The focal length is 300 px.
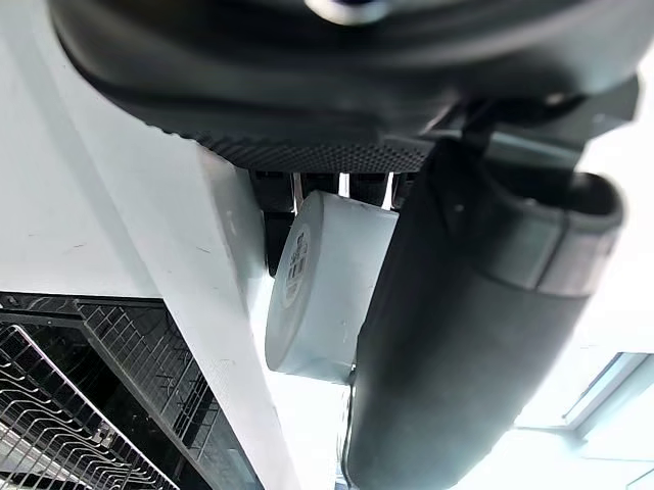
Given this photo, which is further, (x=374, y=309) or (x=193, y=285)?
(x=193, y=285)

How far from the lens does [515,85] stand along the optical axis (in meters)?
0.042

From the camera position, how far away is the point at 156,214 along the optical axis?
108mm

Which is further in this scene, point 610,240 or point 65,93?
point 65,93

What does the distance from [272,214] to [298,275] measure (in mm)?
41

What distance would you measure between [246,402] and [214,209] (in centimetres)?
14.1

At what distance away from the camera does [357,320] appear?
9.3 centimetres

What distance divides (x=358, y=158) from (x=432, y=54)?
0.148 feet

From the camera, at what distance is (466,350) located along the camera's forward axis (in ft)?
0.159

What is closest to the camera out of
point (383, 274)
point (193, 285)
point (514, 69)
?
point (514, 69)

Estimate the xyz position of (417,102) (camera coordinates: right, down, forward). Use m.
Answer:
(0.012, -0.023, 0.045)

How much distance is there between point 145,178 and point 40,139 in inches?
2.39

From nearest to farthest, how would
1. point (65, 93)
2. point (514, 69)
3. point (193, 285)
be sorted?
point (514, 69), point (65, 93), point (193, 285)

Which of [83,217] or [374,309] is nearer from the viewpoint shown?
[374,309]

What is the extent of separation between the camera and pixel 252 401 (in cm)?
19.3

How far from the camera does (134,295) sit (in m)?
0.179

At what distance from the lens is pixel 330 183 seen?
0.118m

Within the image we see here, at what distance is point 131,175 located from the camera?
10.0 centimetres

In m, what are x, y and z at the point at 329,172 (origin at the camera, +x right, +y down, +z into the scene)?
(-0.003, -0.027, 0.093)

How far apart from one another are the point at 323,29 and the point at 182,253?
10.3cm

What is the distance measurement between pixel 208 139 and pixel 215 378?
0.154 m

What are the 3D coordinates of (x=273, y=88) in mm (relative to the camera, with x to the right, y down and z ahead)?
(-10, -25, 44)

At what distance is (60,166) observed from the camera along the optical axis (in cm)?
12.5
